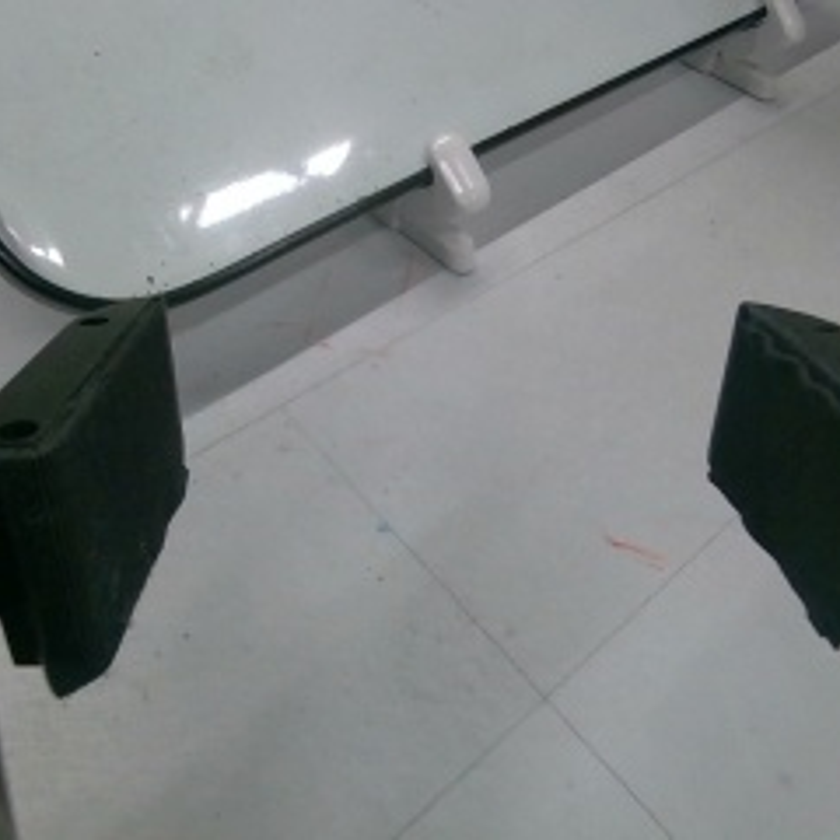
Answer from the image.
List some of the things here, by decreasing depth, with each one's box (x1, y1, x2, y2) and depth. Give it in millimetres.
1. white plastic hook: [686, 0, 808, 102], 300 mm
2. white plastic hook: [378, 133, 490, 273], 219 mm

